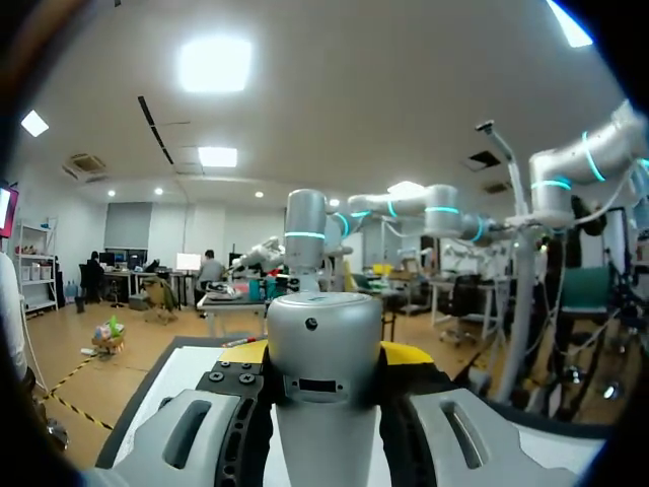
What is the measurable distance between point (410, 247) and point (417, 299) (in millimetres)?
1511

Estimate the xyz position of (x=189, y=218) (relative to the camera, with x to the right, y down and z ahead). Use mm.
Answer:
(-3300, -765, 4233)

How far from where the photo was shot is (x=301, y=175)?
369.4 centimetres

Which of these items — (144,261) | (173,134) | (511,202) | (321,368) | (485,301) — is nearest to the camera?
(321,368)

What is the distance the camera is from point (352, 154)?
2.972 m

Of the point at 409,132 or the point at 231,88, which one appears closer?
the point at 231,88

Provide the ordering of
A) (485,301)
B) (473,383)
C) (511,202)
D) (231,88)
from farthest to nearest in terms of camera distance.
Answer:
(511,202) > (485,301) > (231,88) > (473,383)

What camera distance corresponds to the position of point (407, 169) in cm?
329.9

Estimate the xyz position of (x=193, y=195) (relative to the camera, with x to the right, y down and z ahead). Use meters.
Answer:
(-3.037, -1.244, 3.974)

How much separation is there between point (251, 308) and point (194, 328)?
83.13 inches

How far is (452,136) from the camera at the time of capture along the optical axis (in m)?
2.135

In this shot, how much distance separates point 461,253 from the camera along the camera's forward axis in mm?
3231

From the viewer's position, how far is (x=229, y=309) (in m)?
1.365

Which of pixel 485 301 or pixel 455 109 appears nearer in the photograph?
pixel 455 109

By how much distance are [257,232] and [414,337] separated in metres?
3.828

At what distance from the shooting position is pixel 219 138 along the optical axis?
2.292 m

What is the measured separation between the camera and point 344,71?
1.375 meters

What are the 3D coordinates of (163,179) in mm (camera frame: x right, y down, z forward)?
(-3159, -1374, 3020)

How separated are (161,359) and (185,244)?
476.0 cm

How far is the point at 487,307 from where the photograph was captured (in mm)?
2258

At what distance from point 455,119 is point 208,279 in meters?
4.352

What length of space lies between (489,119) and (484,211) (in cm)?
291.5

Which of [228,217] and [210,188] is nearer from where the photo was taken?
[210,188]
